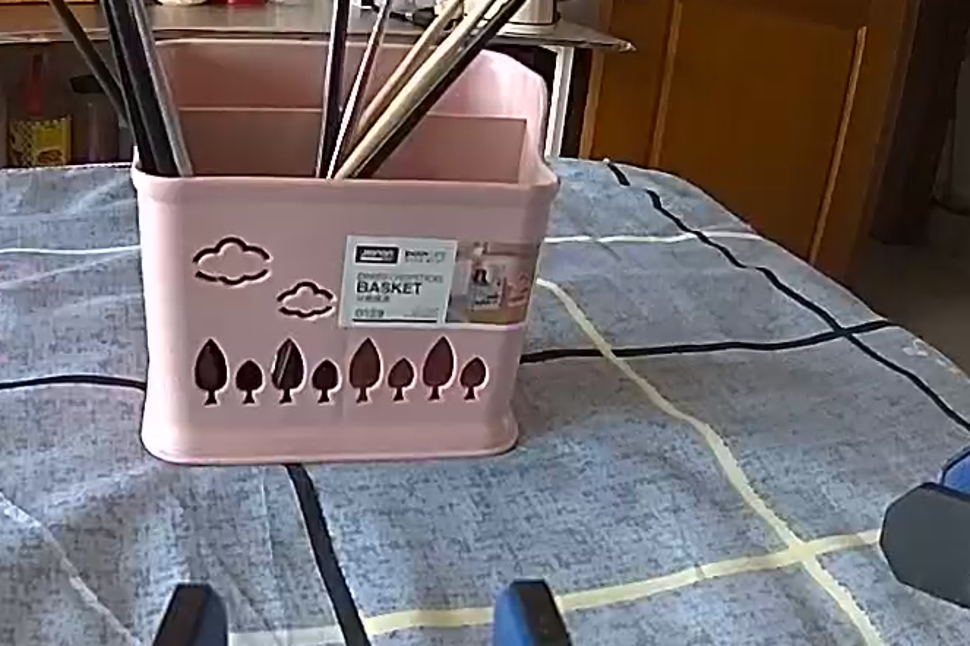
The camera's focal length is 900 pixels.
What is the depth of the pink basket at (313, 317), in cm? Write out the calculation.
True size ≈ 13.8 cm
Edges: (141, 252), (540, 244)
Size in pixels = sqrt((540 - 141)^2 + (252 - 244)^2) = 399 px
Distance from the camera = focal length * true size / size in pixels = 900 * 13.8 / 399 = 31.1 cm
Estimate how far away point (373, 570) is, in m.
0.28
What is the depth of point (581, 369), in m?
0.41
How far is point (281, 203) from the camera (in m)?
0.29
